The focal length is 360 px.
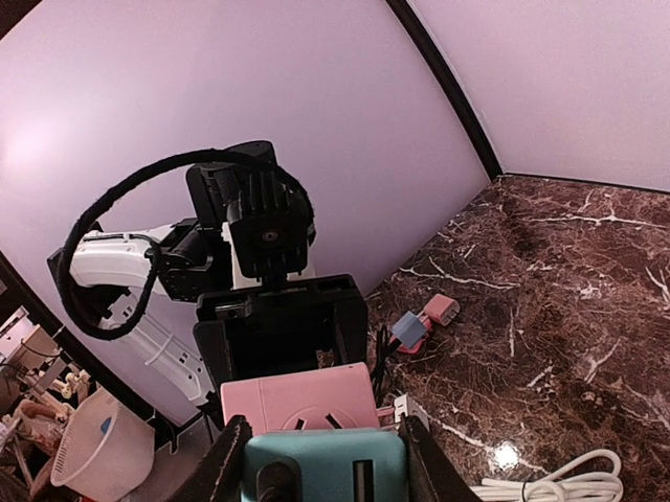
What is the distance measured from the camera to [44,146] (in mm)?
525

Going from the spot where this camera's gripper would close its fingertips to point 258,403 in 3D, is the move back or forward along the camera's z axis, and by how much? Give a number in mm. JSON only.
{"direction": "forward", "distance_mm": 34}

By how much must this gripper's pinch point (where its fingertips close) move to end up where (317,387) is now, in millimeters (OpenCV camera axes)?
(-3, 2, 42)

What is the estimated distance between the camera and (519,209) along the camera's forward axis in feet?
2.081

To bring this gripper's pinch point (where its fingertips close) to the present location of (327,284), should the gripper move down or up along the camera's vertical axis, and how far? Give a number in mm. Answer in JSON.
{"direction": "up", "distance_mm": 31}

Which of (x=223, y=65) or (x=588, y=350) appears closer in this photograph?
(x=588, y=350)

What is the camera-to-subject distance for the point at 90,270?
0.371 metres

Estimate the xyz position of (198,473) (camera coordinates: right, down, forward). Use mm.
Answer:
(-27, 47, 63)

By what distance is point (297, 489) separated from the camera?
2.62 inches

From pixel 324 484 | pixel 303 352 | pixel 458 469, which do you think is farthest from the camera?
pixel 458 469

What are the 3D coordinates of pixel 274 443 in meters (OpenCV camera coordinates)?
(-0.012, 0.046, 0.076)

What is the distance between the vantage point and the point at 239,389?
0.132 m

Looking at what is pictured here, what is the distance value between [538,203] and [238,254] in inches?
25.29

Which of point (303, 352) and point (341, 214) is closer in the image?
point (303, 352)

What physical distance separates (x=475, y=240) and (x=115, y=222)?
698 mm

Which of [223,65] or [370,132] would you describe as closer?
[223,65]

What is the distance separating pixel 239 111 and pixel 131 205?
27.3 centimetres

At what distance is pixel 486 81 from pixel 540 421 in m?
0.661

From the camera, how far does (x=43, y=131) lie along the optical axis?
0.517m

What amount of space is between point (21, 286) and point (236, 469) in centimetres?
76.6

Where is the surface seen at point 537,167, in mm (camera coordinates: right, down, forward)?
(480, -190, 699)

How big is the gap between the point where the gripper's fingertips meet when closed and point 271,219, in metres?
0.095

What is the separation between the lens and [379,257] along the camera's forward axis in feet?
2.601

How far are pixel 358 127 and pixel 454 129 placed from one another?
0.257m

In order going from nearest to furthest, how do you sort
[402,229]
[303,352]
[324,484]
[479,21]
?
[324,484]
[303,352]
[479,21]
[402,229]

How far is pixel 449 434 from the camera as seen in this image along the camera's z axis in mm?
379

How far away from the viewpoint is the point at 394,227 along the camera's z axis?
2.588 ft
